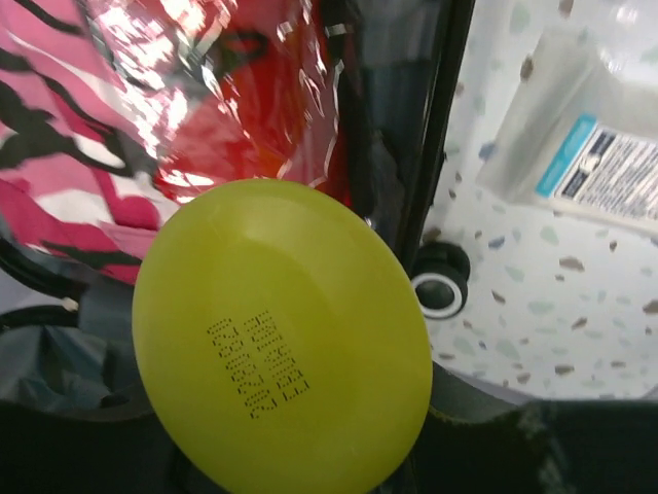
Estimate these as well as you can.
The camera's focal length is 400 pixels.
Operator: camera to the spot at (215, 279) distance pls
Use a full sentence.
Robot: From the lens, the spot at (215, 279) is about 8 cm away.
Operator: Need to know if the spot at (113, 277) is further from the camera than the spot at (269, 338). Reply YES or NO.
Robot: YES
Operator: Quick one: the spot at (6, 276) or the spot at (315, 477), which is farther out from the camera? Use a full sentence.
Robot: Looking at the spot at (315, 477) and the spot at (6, 276), the one further back is the spot at (6, 276).
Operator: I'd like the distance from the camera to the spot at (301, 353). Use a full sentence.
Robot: In camera coordinates, the spot at (301, 353) has a depth of 7 cm.
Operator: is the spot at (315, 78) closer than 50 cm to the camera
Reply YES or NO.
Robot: YES
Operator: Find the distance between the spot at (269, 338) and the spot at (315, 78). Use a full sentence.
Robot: The Euclidean distance from the spot at (269, 338) to the spot at (315, 78) measures 21 cm.
